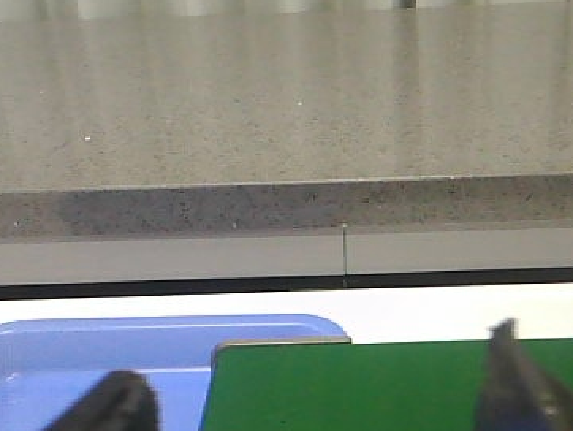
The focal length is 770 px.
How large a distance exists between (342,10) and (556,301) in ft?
2.427

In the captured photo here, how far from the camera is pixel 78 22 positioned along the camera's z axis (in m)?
1.181

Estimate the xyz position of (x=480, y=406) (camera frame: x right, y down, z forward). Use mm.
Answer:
(28, 27, 109)

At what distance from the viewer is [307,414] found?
15.20 inches

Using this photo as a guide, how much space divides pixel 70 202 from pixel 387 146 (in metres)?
0.255

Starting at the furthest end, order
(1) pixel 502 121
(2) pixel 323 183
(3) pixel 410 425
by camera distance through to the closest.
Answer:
(1) pixel 502 121
(2) pixel 323 183
(3) pixel 410 425

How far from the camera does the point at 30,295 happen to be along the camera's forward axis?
2.111 feet

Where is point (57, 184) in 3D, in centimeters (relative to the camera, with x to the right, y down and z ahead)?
(-17.5, -2.3, 60.5)

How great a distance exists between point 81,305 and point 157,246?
7.6 cm

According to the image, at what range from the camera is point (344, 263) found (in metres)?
0.617

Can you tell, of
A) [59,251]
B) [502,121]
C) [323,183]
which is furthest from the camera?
[502,121]

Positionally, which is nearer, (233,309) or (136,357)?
(136,357)

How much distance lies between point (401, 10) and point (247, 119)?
52.8 cm

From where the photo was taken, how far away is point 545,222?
0.587 metres

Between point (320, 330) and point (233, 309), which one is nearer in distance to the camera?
point (320, 330)

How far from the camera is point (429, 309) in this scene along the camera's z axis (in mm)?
581

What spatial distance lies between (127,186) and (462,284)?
10.91 inches

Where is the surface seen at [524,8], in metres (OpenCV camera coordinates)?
(0.338, -0.293, 1.100)

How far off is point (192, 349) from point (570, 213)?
299mm

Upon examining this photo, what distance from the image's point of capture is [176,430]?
0.480 metres

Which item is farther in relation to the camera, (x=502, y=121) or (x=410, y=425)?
(x=502, y=121)

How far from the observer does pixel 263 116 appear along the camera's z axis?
2.401 feet

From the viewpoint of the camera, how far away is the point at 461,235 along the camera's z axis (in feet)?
1.975
